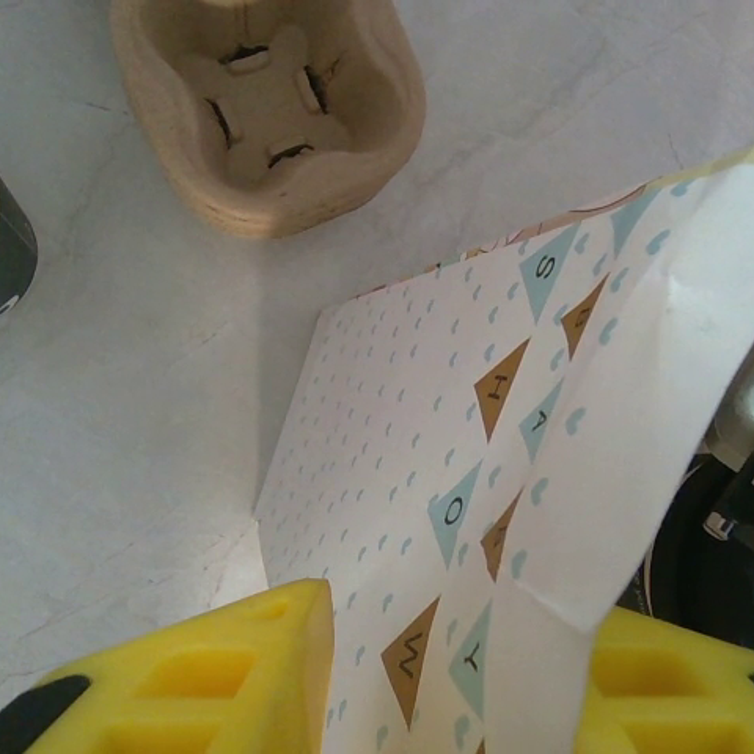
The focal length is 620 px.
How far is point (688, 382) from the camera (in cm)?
6.2
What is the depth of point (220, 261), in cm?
29.8
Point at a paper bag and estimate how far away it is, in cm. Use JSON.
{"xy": [501, 412], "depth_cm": 10.1}
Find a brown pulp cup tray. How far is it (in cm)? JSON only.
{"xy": [281, 109], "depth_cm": 26.8}
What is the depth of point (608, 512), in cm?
6.3
